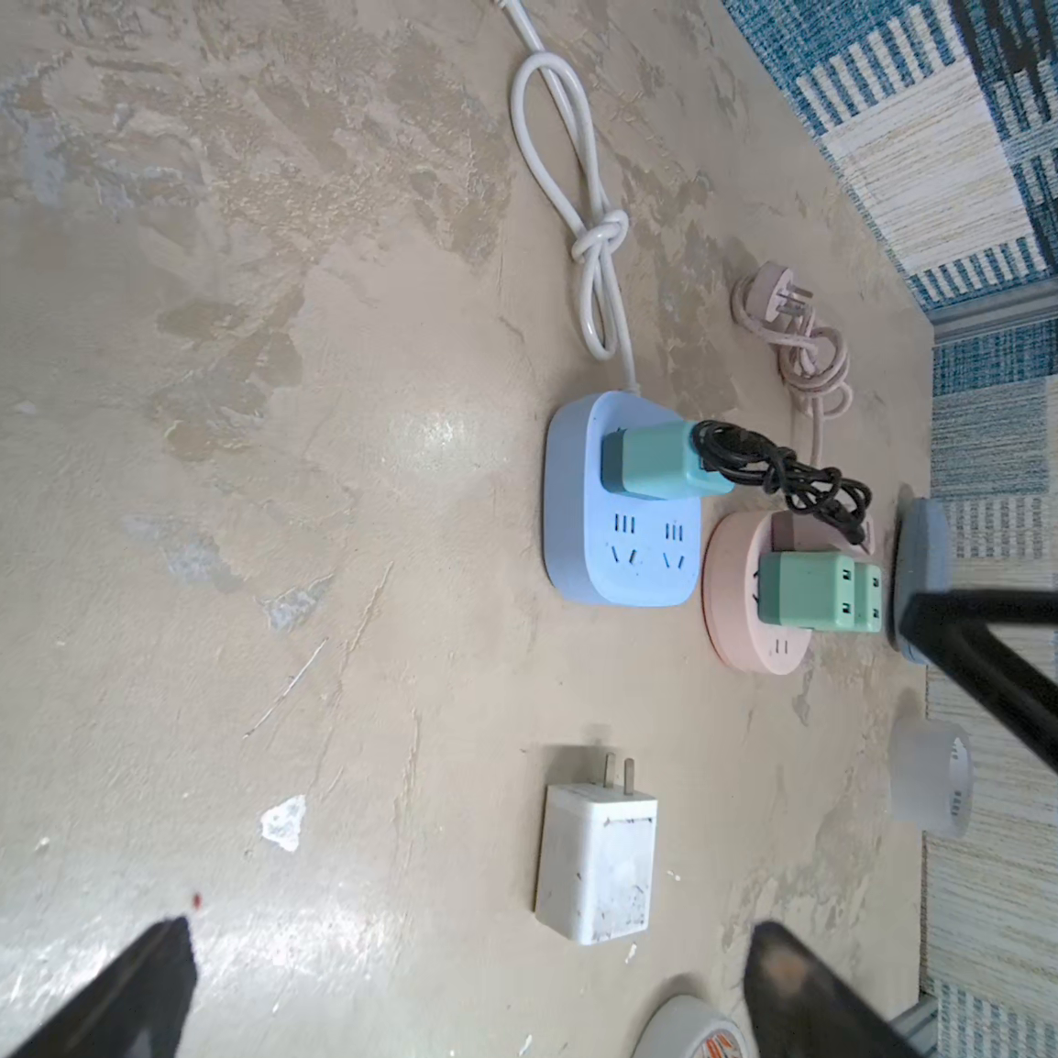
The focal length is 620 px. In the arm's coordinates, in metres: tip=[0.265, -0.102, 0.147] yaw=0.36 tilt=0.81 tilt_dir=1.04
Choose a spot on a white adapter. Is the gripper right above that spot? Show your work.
White adapter: at (600, 822)
Spot straight below the gripper: (196, 703)
Error right in the picture ≈ 0.162 m
Error up in the picture ≈ -0.069 m
Picture right, in the arm's axes = (cos(yaw), sin(yaw)) = (cos(0.36), sin(0.36)) = (0.936, 0.352)
Picture up, in the arm's axes = (-sin(yaw), cos(yaw)) = (-0.352, 0.936)
Move = error right × picture right + error up × picture up = 0.162 × (0.936, 0.352) + (-0.069) × (-0.352, 0.936) = (0.176, -0.008) m
Goal = tip + move = (0.265, -0.102) + (0.176, -0.008) = (0.441, -0.110) m
Length of the move = √(0.176² + (-0.008)²) = 0.176 m
Lined up (within 0.02 m)? 0.176 ≥ 0.02, so no
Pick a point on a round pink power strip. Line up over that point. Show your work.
Round pink power strip: at (758, 647)
Spot straight below the gripper: (196, 703)
Error right in the picture ≈ 0.321 m
Error up in the picture ≈ -0.014 m (measured in the arm's xy plane; from this camera angle, the point appears above the landing spot)
Picture right, in the arm's axes = (cos(yaw), sin(yaw)) = (cos(0.36), sin(0.36)) = (0.936, 0.352)
Picture up, in the arm's axes = (-sin(yaw), cos(yaw)) = (-0.352, 0.936)
Move = error right × picture right + error up × picture up = 0.321 × (0.936, 0.352) + (-0.014) × (-0.352, 0.936) = (0.305, 0.100) m
Goal = tip + move = (0.265, -0.102) + (0.305, 0.100) = (0.570, -0.002) m
Length of the move = √(0.305² + 0.100²) = 0.321 m
Lined up to begin with (within 0.02 m)? 0.321 ≥ 0.02, so no
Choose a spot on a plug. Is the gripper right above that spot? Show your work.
Plug: at (648, 456)
Spot straight below the gripper: (196, 703)
Error right in the picture ≈ 0.170 m
Error up in the picture ≈ 0.083 m
Picture right, in the arm's axes = (cos(yaw), sin(yaw)) = (cos(0.36), sin(0.36)) = (0.936, 0.352)
Picture up, in the arm's axes = (-sin(yaw), cos(yaw)) = (-0.352, 0.936)
Move = error right × picture right + error up × picture up = 0.170 × (0.936, 0.352) + 0.083 × (-0.352, 0.936) = (0.130, 0.138) m
Goal = tip + move = (0.265, -0.102) + (0.130, 0.138) = (0.395, 0.036) m
Length of the move = √(0.130² + 0.138²) = 0.190 m
Lined up (within 0.02 m)? 0.190 ≥ 0.02, so no
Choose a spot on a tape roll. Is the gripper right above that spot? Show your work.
Tape roll: at (685, 1037)
Spot straight below the gripper: (196, 703)
Error right in the picture ≈ 0.240 m
Error up in the picture ≈ -0.202 m
Picture right, in the arm's axes = (cos(yaw), sin(yaw)) = (cos(0.36), sin(0.36)) = (0.936, 0.352)
Picture up, in the arm's axes = (-sin(yaw), cos(yaw)) = (-0.352, 0.936)
Move = error right × picture right + error up × picture up = 0.240 × (0.936, 0.352) + (-0.202) × (-0.352, 0.936) = (0.296, -0.105) m
Goal = tip + move = (0.265, -0.102) + (0.296, -0.105) = (0.561, -0.207) m
Length of the move = √(0.296² + (-0.105)²) = 0.314 m
Lined up (within 0.02 m)? 0.314 ≥ 0.02, so no
